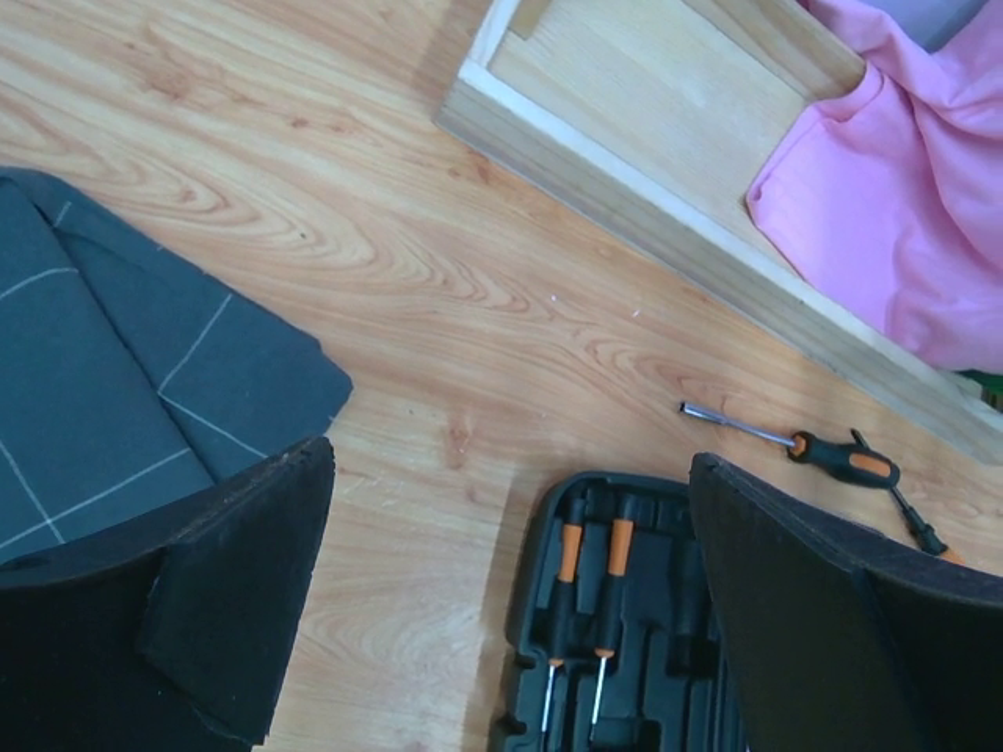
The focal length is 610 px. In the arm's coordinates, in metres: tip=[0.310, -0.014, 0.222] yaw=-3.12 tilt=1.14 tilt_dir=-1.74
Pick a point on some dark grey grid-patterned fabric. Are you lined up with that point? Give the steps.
Dark grey grid-patterned fabric: at (151, 383)
Spot straight below the gripper: (365, 491)
Offset right in the picture ≈ -0.110 m
Offset up in the picture ≈ 0.046 m
Picture right, in the arm's axes = (cos(yaw), sin(yaw)) = (cos(-3.12), sin(-3.12)) = (-1.000, -0.022)
Picture up, in the arm's axes = (-sin(yaw), cos(yaw)) = (0.022, -1.000)
Move = offset right · picture right + offset up · picture up = -0.110 · (-1.000, -0.022) + 0.046 · (0.022, -1.000) = (0.111, -0.044) m
New position = tip + move = (0.310, -0.014) + (0.111, -0.044) = (0.421, -0.058) m
Distance to move = √(0.111² + (-0.044)²) = 0.119 m
Lined up (within 0.02 m)? 0.119 ≥ 0.02, so no
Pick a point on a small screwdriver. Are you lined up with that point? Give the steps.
Small screwdriver: at (851, 462)
Spot straight below the gripper: (365, 491)
Offset right in the picture ≈ 0.351 m
Offset up in the picture ≈ 0.033 m
Picture right, in the arm's axes = (cos(yaw), sin(yaw)) = (cos(-3.12), sin(-3.12)) = (-1.000, -0.022)
Picture up, in the arm's axes = (-sin(yaw), cos(yaw)) = (0.022, -1.000)
Move = offset right · picture right + offset up · picture up = 0.351 · (-1.000, -0.022) + 0.033 · (0.022, -1.000) = (-0.350, -0.041) m
New position = tip + move = (0.310, -0.014) + (-0.350, -0.041) = (-0.040, -0.055) m
Distance to move = √((-0.350)² + (-0.041)²) = 0.352 m
Lined up (within 0.02 m)? 0.352 ≥ 0.02, so no
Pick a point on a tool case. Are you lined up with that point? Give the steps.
Tool case: at (669, 701)
Spot straight below the gripper: (365, 491)
Offset right in the picture ≈ 0.185 m
Offset up in the picture ≈ -0.118 m
Picture right, in the arm's axes = (cos(yaw), sin(yaw)) = (cos(-3.12), sin(-3.12)) = (-1.000, -0.022)
Picture up, in the arm's axes = (-sin(yaw), cos(yaw)) = (0.022, -1.000)
Move = offset right · picture right + offset up · picture up = 0.185 · (-1.000, -0.022) + (-0.118) · (0.022, -1.000) = (-0.188, 0.114) m
New position = tip + move = (0.310, -0.014) + (-0.188, 0.114) = (0.122, 0.100) m
Distance to move = √((-0.188)² + 0.114²) = 0.220 m
Lined up (within 0.02 m)? 0.220 ≥ 0.02, so no
